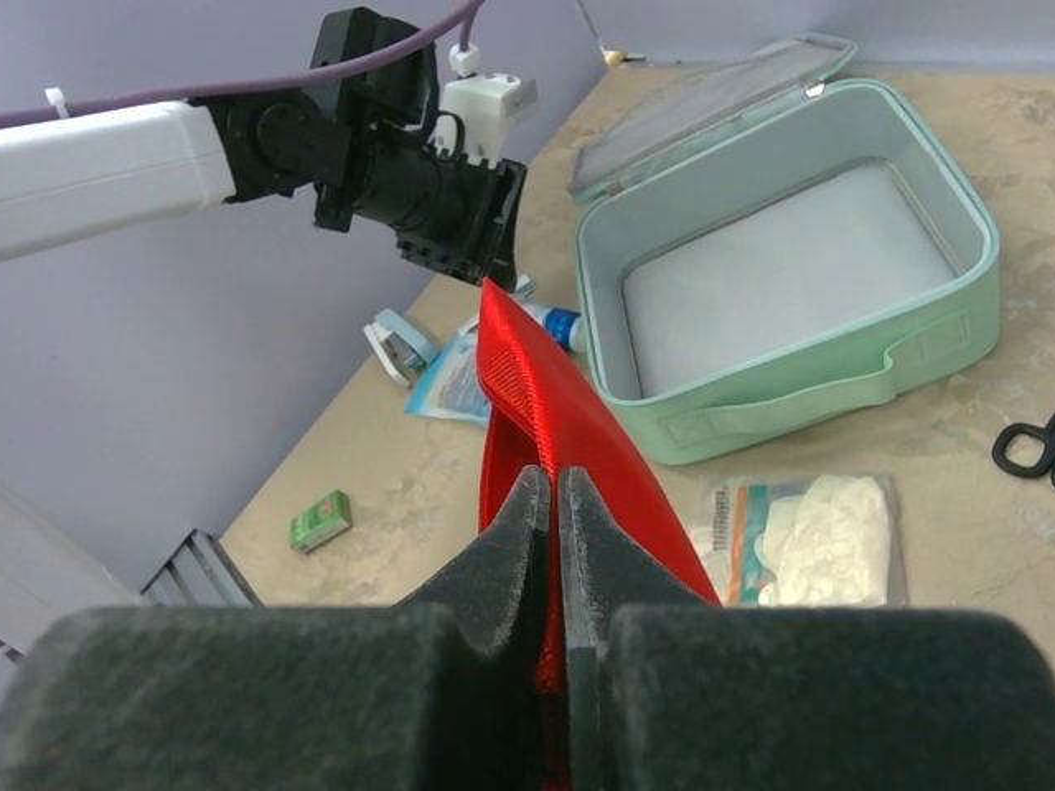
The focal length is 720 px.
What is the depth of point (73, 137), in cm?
33.8
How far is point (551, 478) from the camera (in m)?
0.138
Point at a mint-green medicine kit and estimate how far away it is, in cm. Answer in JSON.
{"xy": [788, 239], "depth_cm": 56.7}
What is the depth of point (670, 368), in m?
0.557
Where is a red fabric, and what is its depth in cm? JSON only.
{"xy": [556, 429], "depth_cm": 16.0}
